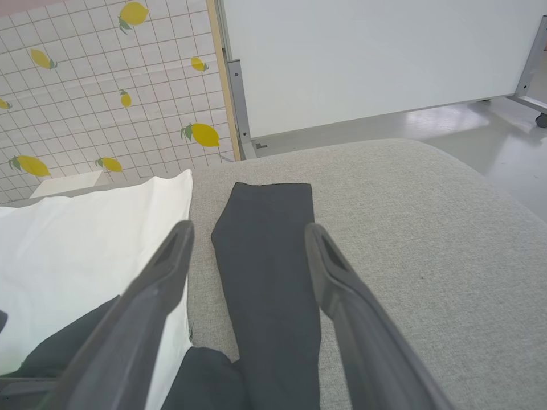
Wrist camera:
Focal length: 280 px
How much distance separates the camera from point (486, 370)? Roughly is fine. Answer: 20 centimetres.
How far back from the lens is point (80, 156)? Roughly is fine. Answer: 80 centimetres.
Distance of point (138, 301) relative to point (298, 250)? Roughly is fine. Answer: 21 centimetres.
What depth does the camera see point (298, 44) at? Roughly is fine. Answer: 88 centimetres.
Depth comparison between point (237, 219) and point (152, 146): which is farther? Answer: Point (152, 146).
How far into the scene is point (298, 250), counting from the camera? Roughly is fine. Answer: 28 centimetres.
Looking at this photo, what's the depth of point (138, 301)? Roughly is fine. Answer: 7 centimetres.
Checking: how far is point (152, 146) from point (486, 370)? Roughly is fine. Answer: 86 centimetres.
